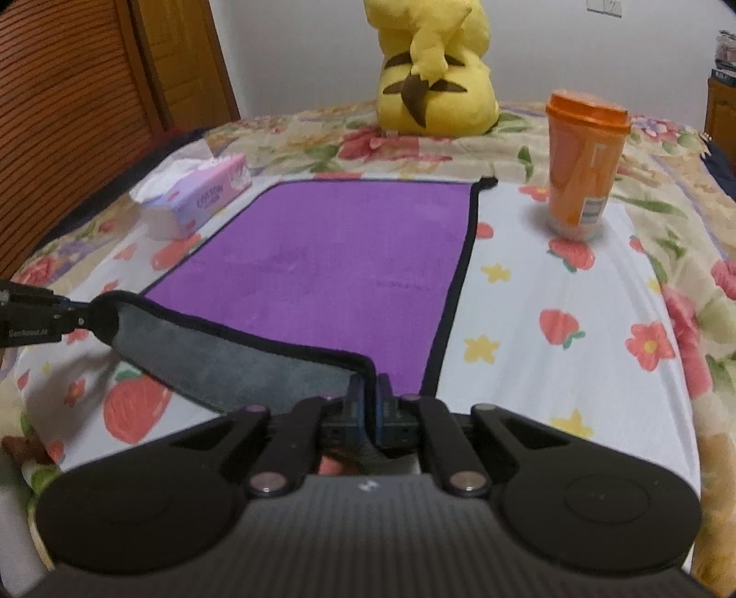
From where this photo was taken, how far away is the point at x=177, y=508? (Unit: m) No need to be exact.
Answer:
About 0.04 m
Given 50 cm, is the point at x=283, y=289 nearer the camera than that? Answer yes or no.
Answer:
Yes
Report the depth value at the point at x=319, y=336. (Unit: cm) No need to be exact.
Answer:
About 24 cm
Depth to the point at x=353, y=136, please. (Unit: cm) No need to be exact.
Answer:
About 67 cm
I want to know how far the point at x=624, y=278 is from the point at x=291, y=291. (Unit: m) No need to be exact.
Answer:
About 0.29 m
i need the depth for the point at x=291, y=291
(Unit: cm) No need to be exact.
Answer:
About 28 cm
